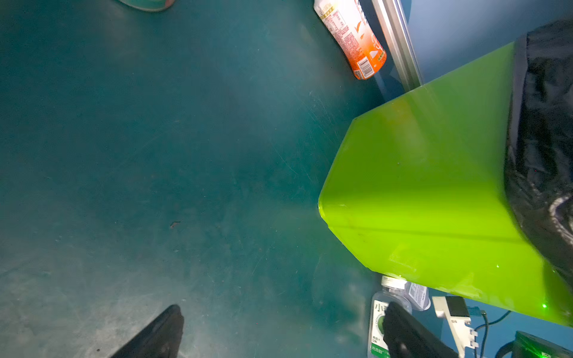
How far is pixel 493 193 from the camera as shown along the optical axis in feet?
0.542

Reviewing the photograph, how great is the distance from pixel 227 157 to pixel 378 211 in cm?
19.5

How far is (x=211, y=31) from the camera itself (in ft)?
0.755

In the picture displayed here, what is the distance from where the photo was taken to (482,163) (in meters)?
0.180

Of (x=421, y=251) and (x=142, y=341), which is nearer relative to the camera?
(x=142, y=341)

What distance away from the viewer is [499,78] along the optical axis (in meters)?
0.213

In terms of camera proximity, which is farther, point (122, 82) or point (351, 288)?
point (351, 288)

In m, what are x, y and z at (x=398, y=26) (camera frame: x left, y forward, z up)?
(-0.201, 0.348, 0.276)

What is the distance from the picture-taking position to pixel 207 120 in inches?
8.75

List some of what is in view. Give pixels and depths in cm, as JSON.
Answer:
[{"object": "orange-labelled bottle", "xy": [353, 40], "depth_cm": 35.0}]

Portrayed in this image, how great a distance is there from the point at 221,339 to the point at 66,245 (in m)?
0.164

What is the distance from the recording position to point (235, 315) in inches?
9.10

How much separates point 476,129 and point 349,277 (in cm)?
27.3

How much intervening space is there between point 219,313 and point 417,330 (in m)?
0.203

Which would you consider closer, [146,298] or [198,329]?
[146,298]

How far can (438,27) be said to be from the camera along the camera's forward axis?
35.8cm

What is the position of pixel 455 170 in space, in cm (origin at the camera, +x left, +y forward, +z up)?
(-16.8, 19.5, 2.3)

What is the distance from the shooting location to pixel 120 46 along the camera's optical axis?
17.8 centimetres
